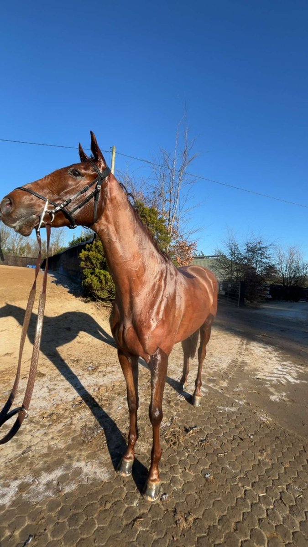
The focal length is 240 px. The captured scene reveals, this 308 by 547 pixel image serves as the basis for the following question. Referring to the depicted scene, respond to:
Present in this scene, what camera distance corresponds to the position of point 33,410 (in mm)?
3037

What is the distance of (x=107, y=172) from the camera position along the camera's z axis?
174 cm

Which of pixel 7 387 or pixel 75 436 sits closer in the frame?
pixel 75 436

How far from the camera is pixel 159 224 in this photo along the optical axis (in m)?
7.91

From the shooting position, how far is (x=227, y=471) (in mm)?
2256

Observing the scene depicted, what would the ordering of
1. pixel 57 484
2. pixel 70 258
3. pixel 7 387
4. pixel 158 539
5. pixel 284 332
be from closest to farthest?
pixel 158 539, pixel 57 484, pixel 7 387, pixel 284 332, pixel 70 258

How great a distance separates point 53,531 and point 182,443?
1374 millimetres

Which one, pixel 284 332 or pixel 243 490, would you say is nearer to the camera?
pixel 243 490

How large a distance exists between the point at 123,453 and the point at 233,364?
11.1ft

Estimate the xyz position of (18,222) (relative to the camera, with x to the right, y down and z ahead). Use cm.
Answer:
(-89, -34, 157)

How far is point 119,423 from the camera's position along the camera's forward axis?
9.45ft

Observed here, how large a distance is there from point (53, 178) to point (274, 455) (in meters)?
3.35

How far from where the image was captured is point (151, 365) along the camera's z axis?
78.8 inches

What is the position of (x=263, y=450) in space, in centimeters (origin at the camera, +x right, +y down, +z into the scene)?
(118, 191, 258)

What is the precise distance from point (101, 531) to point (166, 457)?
0.87 meters

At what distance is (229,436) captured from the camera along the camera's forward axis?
274 centimetres

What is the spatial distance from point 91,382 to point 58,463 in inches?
63.6

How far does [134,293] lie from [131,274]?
162 mm

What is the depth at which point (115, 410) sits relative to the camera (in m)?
3.15

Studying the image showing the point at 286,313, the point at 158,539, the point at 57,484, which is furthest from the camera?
the point at 286,313

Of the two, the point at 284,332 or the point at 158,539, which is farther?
the point at 284,332

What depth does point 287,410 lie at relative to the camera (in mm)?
3426

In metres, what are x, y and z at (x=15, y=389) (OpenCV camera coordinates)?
(-0.99, 0.83, 1.71)
